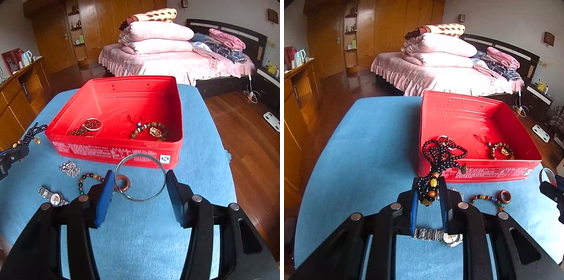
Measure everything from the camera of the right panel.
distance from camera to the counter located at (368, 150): 261 millimetres.
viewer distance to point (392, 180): 218 millimetres.
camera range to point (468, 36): 2240 millimetres.
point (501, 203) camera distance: 184 millimetres.
